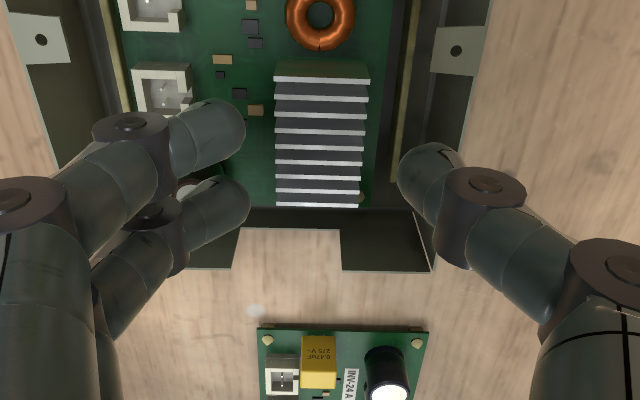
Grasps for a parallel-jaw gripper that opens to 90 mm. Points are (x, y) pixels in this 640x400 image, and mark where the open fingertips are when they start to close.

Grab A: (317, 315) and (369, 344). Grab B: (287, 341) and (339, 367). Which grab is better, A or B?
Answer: B

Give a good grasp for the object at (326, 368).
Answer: [[281, 351], [354, 352]]

